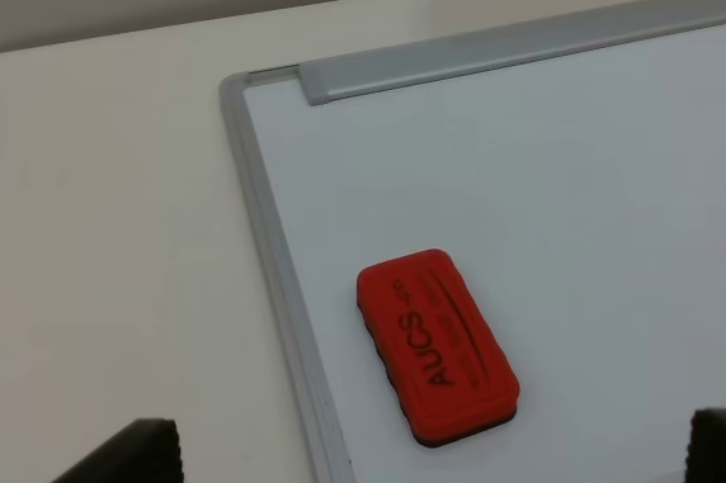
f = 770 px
<question>Still short of the red eraser after the jaws advance 40 centimetres straight ahead?</question>
<answer>no</answer>
<question>Still short of the whiteboard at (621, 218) after the jaws advance 70 centimetres straight ahead?</question>
<answer>no</answer>
<question>L/R offset to the red eraser from the tips in centimetres? Reply in plain English.</question>
<answer>Maybe 2 centimetres to the right.</answer>
<question>Does aligning the hand with the whiteboard involve moving right?</question>
<answer>yes</answer>
